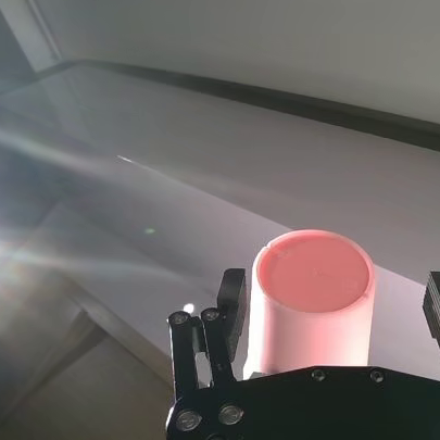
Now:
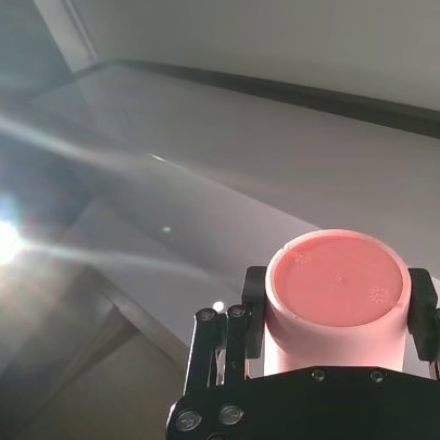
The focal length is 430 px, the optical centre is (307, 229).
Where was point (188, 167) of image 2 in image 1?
[160, 170]
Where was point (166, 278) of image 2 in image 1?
[137, 281]
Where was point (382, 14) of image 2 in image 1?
[350, 23]
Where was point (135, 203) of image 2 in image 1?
[104, 206]
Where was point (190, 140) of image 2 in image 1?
[162, 143]
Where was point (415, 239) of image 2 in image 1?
[382, 238]
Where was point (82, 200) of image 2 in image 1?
[47, 202]
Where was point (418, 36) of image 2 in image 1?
[384, 45]
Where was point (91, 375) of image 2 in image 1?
[60, 380]
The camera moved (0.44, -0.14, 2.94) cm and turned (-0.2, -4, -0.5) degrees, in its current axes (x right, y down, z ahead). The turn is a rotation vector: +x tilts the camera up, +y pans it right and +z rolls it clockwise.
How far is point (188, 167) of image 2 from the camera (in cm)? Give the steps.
Same point in image 1: (160, 170)
Lens distortion: small
Without the rotation = (160, 170) rotated by (0.2, 4, 0.5) degrees = (193, 169)
Disparity in x = 193 - 188 = 5 px, too small to triangulate
Depth ≈ 106.3 cm
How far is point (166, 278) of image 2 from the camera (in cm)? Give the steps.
Same point in image 1: (137, 281)
Lens distortion: small
Without the rotation = (137, 281) rotated by (0.2, 4, 0.5) degrees = (170, 277)
Disparity in x = 170 - 166 = 4 px, too small to triangulate
Depth ≈ 156.4 cm
